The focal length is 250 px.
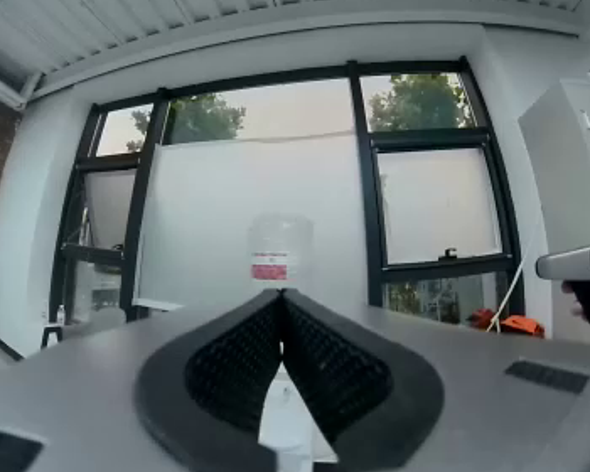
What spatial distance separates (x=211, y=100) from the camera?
5.909 feet

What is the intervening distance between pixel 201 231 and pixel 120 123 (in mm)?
1508

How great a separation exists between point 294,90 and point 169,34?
44.39 inches

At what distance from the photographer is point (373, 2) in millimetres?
1224

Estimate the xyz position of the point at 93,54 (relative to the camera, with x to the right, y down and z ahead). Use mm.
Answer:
(-1899, -1582, 1536)

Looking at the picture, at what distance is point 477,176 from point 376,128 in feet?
2.44

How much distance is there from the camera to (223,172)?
171.8 centimetres

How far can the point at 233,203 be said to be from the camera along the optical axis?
1685 mm

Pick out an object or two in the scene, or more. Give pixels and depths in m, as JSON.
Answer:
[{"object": "dispenser", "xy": [277, 246], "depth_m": 0.966}]

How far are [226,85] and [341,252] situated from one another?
61.34 inches

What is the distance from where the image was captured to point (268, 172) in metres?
1.67

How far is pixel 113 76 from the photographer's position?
161.7cm

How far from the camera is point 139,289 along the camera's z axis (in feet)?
5.67

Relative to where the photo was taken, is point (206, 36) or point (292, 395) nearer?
point (292, 395)

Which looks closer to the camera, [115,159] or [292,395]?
[292,395]

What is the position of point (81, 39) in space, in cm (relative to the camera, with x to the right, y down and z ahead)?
(-188.2, -159.8, 132.6)

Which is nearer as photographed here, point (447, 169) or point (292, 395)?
point (292, 395)

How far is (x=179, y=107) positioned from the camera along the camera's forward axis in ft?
6.06
